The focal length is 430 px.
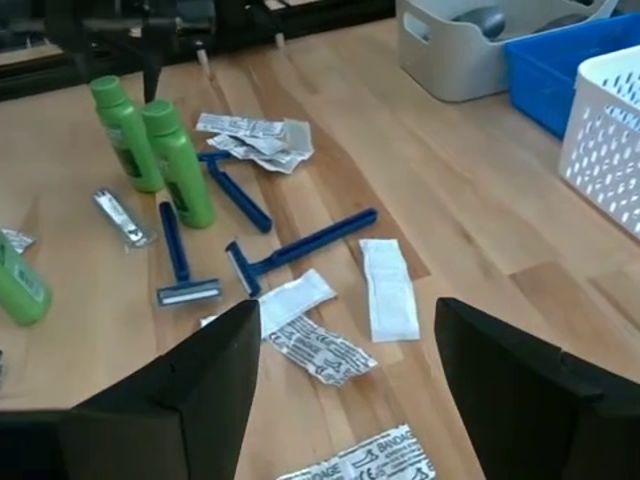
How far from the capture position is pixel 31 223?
363 millimetres

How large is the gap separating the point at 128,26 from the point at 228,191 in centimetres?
18.2

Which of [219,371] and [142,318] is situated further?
[142,318]

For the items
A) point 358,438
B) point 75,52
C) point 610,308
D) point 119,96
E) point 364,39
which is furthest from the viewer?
point 364,39

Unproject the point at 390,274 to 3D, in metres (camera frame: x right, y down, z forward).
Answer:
(0.046, 0.023, 0.289)

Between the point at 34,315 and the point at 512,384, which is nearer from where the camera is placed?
the point at 512,384

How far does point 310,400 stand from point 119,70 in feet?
1.707

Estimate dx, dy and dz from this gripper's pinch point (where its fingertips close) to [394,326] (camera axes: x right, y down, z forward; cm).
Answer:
(3.5, 3.3, 15.2)

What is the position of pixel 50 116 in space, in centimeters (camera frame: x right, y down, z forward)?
(-31.9, -14.5, 50.1)

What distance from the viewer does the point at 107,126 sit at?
33.5 cm

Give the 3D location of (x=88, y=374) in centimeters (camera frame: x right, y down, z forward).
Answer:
(-14.0, 8.1, 25.7)

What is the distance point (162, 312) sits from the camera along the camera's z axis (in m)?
0.286

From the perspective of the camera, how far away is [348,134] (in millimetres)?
422

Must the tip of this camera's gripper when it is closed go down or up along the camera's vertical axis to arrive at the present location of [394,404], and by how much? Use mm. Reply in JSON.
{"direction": "down", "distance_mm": 70}

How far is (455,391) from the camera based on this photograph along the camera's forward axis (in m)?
0.095

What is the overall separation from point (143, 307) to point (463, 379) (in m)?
0.250

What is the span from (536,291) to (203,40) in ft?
1.666

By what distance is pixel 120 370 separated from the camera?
258mm

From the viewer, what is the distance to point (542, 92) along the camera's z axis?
15.04 inches

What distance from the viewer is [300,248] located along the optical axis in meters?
0.309

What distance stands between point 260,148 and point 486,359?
34.4 centimetres

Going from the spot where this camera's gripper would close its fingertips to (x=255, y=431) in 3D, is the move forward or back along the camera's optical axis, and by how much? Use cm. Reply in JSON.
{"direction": "forward", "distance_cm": 11.7}

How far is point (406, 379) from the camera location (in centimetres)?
24.1

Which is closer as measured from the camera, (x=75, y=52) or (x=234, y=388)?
(x=234, y=388)

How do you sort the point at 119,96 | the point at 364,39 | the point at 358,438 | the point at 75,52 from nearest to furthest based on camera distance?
the point at 358,438, the point at 119,96, the point at 75,52, the point at 364,39

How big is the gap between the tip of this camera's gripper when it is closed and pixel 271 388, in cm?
15.3

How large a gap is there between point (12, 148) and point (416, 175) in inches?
16.68
